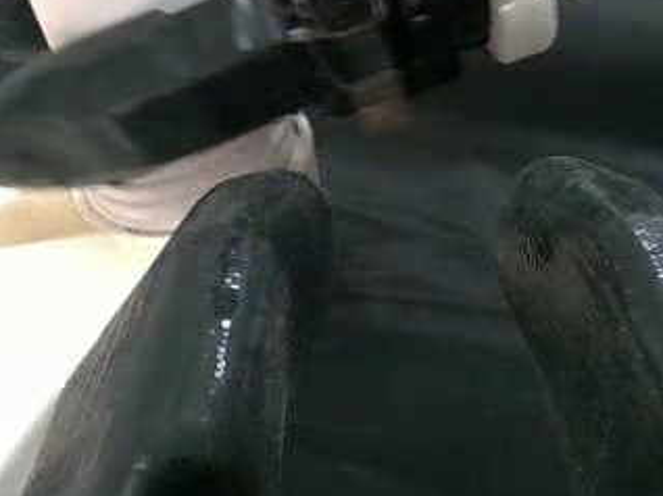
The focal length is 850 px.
How far apart are the spot at pixel (x=376, y=57) and the spot at pixel (x=653, y=259) in real space, point to point? No need to be exact.
=> The real-world distance between the spot at pixel (x=376, y=57) and the spot at pixel (x=653, y=259) is approximately 7cm.
Find the real distance, not the image one, between the spot at pixel (x=234, y=309) and the spot at pixel (x=584, y=305). No need to be exact.
=> The spot at pixel (x=584, y=305) lies at a distance from the spot at pixel (x=234, y=309) of about 3cm.
Camera distance of the spot at pixel (x=584, y=305)? No need to be exact.
=> The camera's distance to the spot at pixel (x=584, y=305) comes out to 8cm.
How much distance lies between the spot at pixel (x=459, y=61) and the spot at pixel (x=96, y=392), point to point? No need to be exact.
=> Taking depth into account, the spot at pixel (x=459, y=61) and the spot at pixel (x=96, y=392) are 9cm apart.
For the spot at pixel (x=234, y=309) and the spot at pixel (x=372, y=15), whose distance to the camera is larger?
=> Comparing the spot at pixel (x=234, y=309) with the spot at pixel (x=372, y=15), the object at greater depth is the spot at pixel (x=372, y=15).
Estimate the depth separation of the spot at pixel (x=459, y=61) relative to the spot at pixel (x=96, y=392). No need to be exact.
=> The camera's distance to the spot at pixel (x=459, y=61) is greater than its distance to the spot at pixel (x=96, y=392) by 8cm.
Looking at this photo, what's the depth of the spot at pixel (x=376, y=57)? No need to be exact.
=> The spot at pixel (x=376, y=57) is at a depth of 13cm.
does the spot at pixel (x=653, y=259) exceed 3cm in distance from the camera
True or false?
=> true
